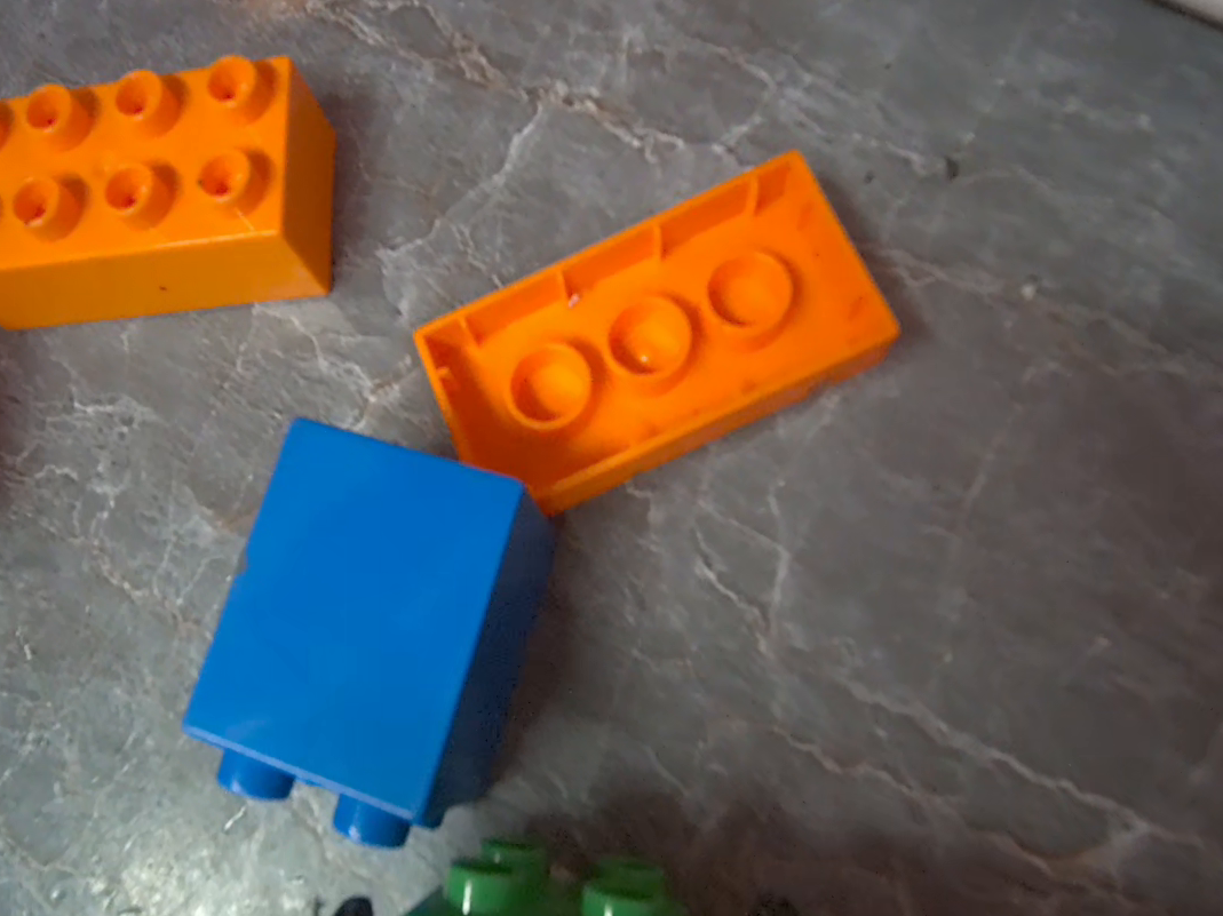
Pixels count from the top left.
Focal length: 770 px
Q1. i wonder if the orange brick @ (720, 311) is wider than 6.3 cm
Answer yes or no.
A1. No.

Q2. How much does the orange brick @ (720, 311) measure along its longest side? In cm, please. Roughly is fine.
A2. 6 cm.

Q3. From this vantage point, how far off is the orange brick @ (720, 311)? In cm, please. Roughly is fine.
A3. 12 cm.

